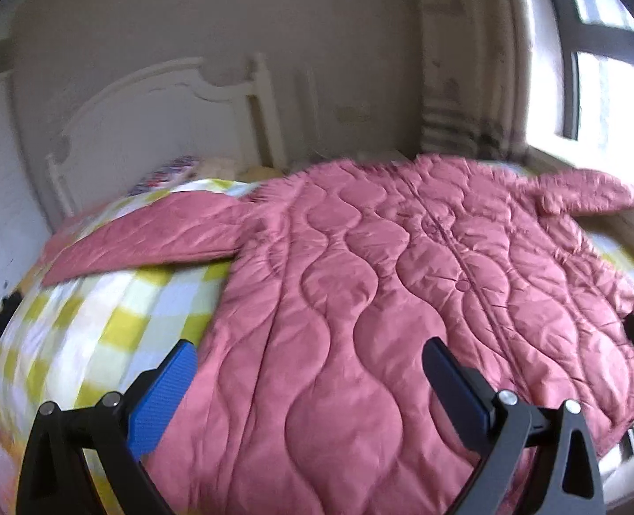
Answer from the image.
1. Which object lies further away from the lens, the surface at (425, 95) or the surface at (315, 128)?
the surface at (315, 128)
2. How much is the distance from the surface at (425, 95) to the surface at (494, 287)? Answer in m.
1.023 metres
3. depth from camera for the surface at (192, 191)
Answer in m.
0.424 metres
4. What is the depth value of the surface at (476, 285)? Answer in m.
0.227 metres
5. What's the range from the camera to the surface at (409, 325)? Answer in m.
0.207 metres
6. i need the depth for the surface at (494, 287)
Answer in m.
0.220 metres
